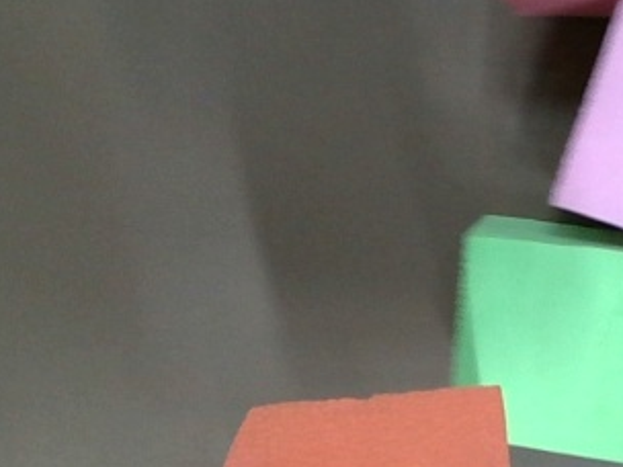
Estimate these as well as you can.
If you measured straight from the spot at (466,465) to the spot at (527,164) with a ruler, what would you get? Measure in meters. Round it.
0.15 m
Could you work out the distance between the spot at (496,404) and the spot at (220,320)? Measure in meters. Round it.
0.17 m
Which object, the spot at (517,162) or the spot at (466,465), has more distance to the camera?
The spot at (517,162)
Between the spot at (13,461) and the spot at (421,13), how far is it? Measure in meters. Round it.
0.25 m
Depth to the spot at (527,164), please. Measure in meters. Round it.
0.27 m
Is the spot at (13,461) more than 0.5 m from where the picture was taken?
No
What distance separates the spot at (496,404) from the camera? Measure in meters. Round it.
0.16 m
